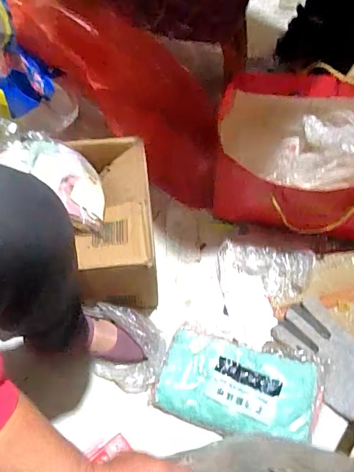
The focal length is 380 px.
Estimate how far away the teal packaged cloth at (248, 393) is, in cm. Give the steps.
Endpoints: (160, 370), (318, 413)
Real size ≈ 26.4 cm
Size in pixels = √((318 - 160)² + (413 - 370)²) = 164 px
Depth = focal length × real size / size in pixels = 380 × 26.4 / 164 = 61.2 cm
